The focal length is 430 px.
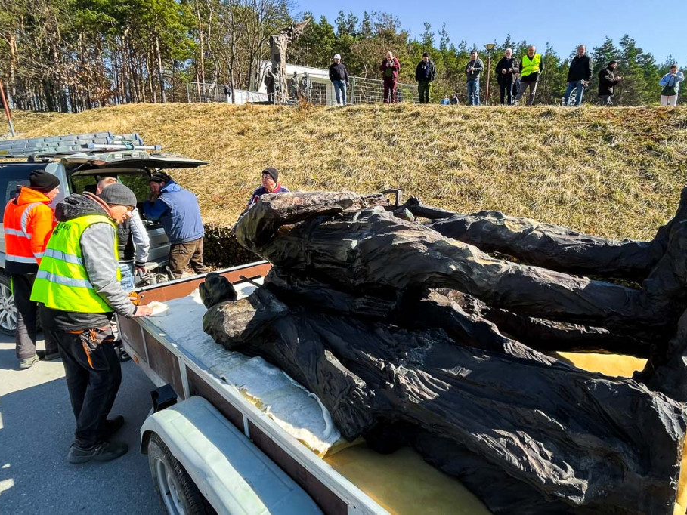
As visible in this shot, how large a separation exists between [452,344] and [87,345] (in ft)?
8.18

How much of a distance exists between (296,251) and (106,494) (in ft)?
7.05

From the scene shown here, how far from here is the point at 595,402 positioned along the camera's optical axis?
1674 mm

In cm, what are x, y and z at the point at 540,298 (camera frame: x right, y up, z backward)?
(93, -19, -200)

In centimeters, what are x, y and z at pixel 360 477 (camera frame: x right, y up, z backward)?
(7, -96, -186)

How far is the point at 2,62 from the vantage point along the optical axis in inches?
1040

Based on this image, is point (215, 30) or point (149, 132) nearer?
point (149, 132)

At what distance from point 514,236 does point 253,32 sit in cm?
2949

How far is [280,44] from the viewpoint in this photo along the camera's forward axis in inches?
703

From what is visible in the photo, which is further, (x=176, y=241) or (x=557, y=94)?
(x=557, y=94)

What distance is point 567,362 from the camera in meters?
2.62

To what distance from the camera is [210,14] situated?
2528cm

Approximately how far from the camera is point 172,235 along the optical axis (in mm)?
5484

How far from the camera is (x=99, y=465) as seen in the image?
10.8 ft

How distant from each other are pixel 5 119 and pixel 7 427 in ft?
95.4

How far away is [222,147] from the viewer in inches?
603

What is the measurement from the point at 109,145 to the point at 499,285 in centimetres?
560

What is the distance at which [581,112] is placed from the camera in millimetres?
10994

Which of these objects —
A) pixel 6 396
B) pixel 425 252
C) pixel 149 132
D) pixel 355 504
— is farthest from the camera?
pixel 149 132

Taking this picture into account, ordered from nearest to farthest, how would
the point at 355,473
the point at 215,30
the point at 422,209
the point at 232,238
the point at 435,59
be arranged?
the point at 355,473 < the point at 422,209 < the point at 232,238 < the point at 215,30 < the point at 435,59

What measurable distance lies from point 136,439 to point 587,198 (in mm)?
8630

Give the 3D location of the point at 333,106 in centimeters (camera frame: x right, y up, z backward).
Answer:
(-35, 549, -1557)

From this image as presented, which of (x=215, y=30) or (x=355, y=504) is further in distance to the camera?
(x=215, y=30)
